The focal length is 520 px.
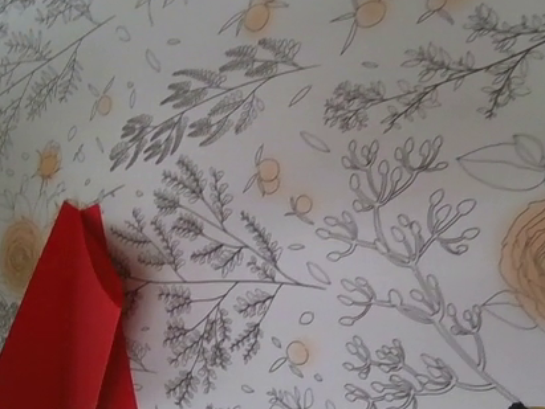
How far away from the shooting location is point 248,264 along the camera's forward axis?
202 millimetres

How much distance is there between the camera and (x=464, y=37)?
16.3 cm

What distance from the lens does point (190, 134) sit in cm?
22.2

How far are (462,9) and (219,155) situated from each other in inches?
4.08

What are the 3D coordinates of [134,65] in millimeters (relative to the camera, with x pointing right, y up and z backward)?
(-62, 63, -242)

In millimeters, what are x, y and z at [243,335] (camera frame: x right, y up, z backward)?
(-11, -52, -202)

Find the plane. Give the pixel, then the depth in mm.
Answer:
[68, 303], 246 mm

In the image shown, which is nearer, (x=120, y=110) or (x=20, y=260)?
(x=120, y=110)

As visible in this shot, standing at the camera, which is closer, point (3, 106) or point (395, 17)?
point (395, 17)

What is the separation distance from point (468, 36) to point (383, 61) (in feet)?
0.093

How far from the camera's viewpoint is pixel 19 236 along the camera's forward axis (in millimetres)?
283

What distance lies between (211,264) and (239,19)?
9.9 cm

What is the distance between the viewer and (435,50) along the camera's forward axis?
16.8cm

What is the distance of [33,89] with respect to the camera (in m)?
0.282

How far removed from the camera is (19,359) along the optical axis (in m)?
0.230

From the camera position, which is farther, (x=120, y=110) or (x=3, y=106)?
(x=3, y=106)

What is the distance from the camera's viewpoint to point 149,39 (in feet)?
0.780

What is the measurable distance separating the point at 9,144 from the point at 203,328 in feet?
0.535
